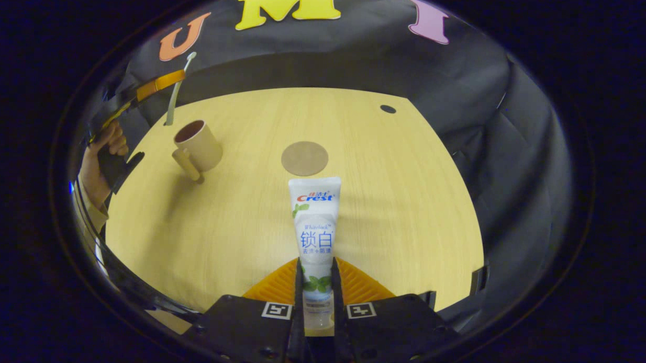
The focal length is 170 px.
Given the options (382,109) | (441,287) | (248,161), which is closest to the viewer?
(441,287)

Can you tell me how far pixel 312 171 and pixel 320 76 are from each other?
1.434ft

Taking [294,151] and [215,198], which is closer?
[215,198]

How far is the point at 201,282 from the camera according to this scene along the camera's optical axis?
6.60 inches

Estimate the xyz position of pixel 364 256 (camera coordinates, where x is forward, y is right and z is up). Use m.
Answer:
(0.220, 0.061, -0.124)

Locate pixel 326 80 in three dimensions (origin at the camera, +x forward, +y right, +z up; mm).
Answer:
(498, 14, 409)

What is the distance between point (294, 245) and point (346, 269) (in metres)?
0.13

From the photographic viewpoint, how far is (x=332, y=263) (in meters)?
0.12

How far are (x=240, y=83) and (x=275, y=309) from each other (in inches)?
28.62

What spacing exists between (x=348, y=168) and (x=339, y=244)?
0.514 ft

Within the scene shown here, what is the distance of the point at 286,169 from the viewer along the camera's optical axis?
30.2 cm

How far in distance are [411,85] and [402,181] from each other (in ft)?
1.55

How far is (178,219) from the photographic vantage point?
0.737 ft

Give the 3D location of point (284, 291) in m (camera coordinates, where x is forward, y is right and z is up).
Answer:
(0.083, -0.024, -0.078)

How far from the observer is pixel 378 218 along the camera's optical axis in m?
0.26

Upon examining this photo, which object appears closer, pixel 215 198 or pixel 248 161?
pixel 215 198

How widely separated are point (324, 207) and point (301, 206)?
1.7cm

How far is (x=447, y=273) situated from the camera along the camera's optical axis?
0.19 metres

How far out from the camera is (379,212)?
26.3 cm

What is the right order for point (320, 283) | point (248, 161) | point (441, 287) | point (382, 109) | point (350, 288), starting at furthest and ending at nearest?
point (382, 109) > point (248, 161) > point (441, 287) > point (320, 283) > point (350, 288)

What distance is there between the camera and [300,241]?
0.394 feet

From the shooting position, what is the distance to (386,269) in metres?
0.21
